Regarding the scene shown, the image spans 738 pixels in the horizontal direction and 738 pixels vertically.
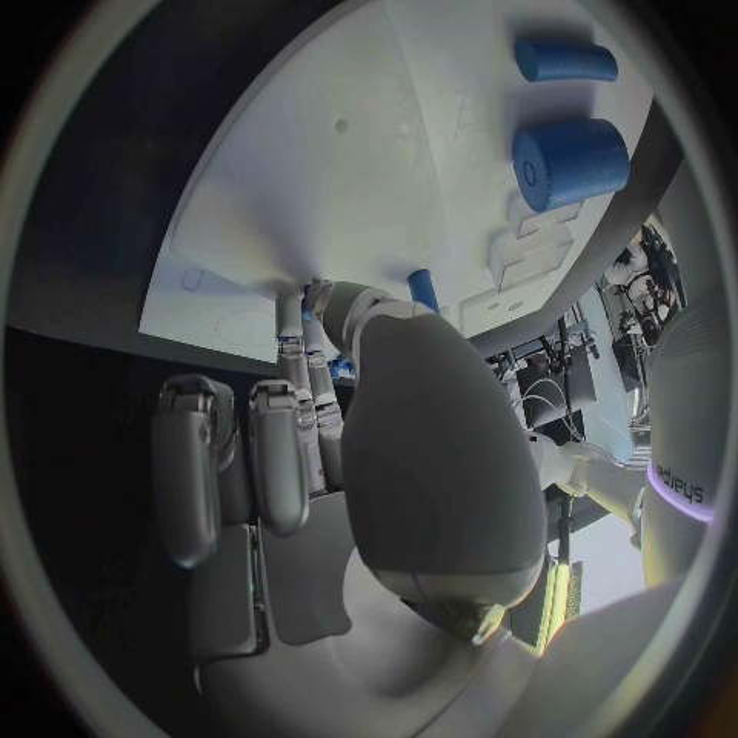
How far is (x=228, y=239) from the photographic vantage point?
8.0cm

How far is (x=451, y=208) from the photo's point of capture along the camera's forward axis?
10.2cm

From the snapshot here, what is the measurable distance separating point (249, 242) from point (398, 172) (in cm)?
7.6

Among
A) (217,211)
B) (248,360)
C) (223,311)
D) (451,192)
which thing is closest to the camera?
(217,211)

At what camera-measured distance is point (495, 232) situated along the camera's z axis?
0.126 m

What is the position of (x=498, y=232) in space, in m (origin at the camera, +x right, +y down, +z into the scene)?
(0.104, -0.083, 0.126)

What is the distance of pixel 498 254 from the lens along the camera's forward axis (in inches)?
5.38

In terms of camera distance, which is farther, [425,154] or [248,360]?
[248,360]

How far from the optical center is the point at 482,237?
129 mm

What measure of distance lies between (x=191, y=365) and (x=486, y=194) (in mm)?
265

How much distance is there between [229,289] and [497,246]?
201mm

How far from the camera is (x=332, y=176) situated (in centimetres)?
7.4

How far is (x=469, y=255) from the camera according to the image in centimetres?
14.5

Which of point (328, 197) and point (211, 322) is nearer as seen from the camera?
point (328, 197)

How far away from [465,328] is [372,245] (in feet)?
0.727

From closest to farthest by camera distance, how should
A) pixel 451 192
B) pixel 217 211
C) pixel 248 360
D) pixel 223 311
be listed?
1. pixel 217 211
2. pixel 451 192
3. pixel 223 311
4. pixel 248 360

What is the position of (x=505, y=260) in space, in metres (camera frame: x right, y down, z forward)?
(0.113, -0.069, 0.134)

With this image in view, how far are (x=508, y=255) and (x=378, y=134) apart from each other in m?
0.129

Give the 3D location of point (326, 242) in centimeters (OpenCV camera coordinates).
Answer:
(-1.9, -5.5, 10.4)

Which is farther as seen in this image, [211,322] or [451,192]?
[211,322]

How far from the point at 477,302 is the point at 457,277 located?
0.063 meters

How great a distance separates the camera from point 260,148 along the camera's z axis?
0.053 metres

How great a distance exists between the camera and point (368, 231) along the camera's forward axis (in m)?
0.105
